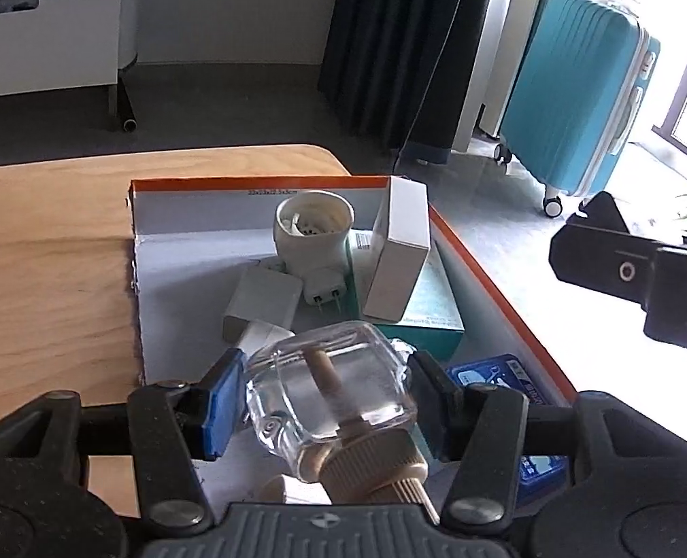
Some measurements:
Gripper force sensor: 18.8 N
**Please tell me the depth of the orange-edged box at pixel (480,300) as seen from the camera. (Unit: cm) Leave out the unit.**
34.0

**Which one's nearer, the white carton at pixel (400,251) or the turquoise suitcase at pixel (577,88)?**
white carton

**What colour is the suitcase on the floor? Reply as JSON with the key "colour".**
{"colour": "turquoise"}

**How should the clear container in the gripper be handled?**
Hold it gently but firmly, so it neither cracks nor slips.

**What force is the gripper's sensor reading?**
18.8 N

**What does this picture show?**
A black gripper holds a clear container with a ribbed tan cap over an open box of small items on a wooden table, with a suitcase standing in the background.

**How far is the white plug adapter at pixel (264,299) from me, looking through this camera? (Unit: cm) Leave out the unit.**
30.5

